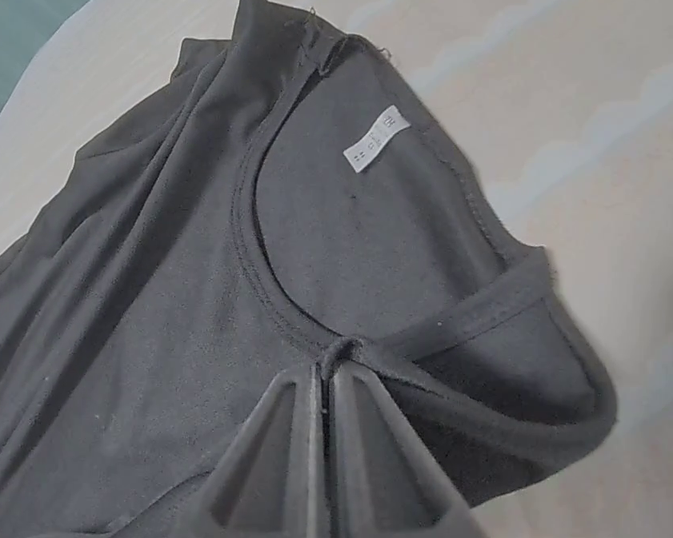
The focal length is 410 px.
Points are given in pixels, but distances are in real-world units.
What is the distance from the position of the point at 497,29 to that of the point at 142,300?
22.8cm

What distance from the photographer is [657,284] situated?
108mm

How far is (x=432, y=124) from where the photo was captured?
16.2 cm

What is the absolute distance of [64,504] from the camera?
0.180 metres

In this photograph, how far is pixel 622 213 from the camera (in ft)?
0.391

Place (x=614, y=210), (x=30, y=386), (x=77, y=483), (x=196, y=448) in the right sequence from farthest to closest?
(x=30, y=386) → (x=77, y=483) → (x=196, y=448) → (x=614, y=210)

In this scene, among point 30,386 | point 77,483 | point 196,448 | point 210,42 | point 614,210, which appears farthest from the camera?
point 210,42

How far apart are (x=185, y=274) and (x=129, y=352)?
5.2cm

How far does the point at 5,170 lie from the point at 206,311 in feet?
1.978

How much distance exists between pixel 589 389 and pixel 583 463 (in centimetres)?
2.1

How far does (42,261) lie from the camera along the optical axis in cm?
29.4

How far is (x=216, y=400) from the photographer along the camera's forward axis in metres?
0.162

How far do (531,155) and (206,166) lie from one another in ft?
0.542

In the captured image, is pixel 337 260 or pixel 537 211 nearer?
pixel 537 211

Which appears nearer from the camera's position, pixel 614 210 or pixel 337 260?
pixel 614 210

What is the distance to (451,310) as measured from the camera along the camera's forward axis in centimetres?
12.4

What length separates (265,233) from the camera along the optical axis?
0.189 m

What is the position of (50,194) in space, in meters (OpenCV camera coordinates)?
(-0.292, -0.061, 0.363)

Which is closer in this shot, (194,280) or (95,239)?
(194,280)

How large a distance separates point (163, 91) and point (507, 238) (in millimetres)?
238

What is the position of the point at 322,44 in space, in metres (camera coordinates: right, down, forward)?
(-0.007, -0.123, 0.205)

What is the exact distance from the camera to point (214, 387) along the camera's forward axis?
165 millimetres

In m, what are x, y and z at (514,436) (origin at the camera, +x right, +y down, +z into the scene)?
(0.045, 0.044, 0.103)
